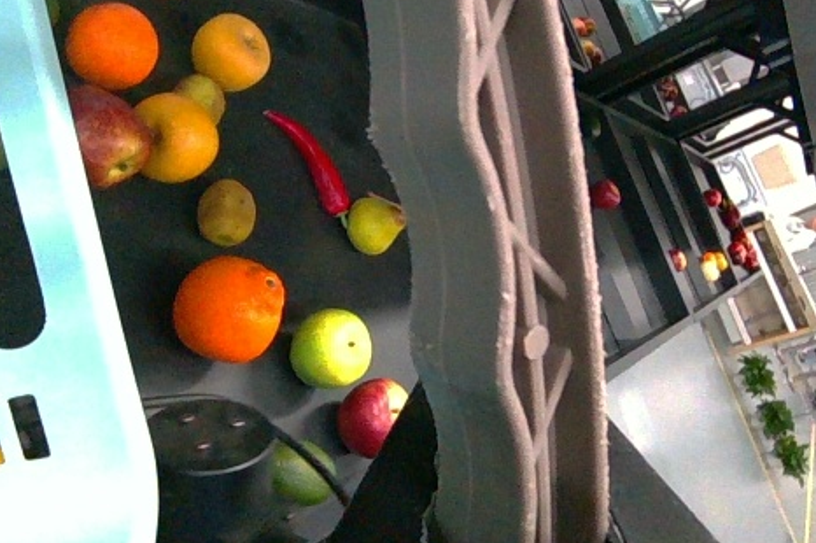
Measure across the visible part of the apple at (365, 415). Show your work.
Actual size: about 7.9 cm
Opposite edges: (348, 449), (386, 378)
Apparent size = sqrt((386 - 348)^2 + (449 - 378)^2) = 81 px
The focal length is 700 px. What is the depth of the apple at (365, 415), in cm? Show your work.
Distance = focal length * actual size / apparent size = 700 * 7.9 / 81 = 68.3 cm
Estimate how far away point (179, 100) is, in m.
0.628
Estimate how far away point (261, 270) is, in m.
0.608
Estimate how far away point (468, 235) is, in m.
0.061
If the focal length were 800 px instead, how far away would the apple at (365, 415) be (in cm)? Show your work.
Distance = focal length * actual size / apparent size = 800 * 7.9 / 81 = 78.0 cm
